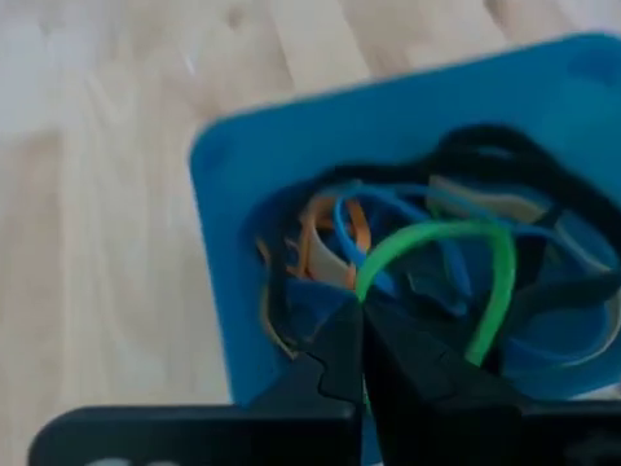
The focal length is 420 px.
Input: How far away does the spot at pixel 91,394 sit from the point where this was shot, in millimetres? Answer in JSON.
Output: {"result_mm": 182}
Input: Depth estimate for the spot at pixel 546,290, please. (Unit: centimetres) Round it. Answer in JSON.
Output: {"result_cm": 14}
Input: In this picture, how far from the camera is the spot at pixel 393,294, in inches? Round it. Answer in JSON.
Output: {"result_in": 7}
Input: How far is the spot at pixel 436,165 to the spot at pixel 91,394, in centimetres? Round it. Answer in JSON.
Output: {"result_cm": 18}
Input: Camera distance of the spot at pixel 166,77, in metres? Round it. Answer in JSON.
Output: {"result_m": 0.26}
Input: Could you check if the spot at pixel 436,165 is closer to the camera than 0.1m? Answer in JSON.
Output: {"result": false}
